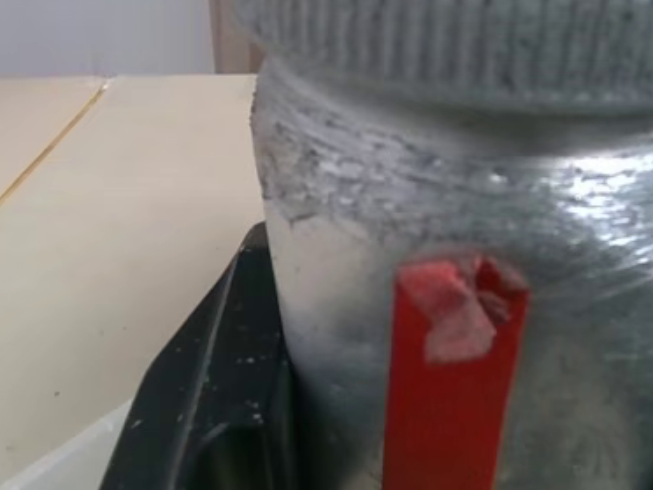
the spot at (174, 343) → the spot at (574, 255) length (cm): 4
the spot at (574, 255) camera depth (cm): 5
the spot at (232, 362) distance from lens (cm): 7
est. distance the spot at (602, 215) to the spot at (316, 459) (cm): 4
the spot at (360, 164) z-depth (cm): 6
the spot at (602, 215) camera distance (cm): 5
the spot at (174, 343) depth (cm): 7
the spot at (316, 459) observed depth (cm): 7
